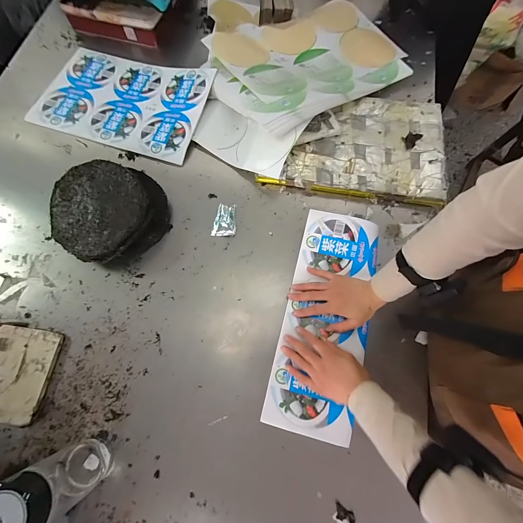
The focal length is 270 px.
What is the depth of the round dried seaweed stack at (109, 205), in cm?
56.6
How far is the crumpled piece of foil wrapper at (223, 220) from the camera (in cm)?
60.5
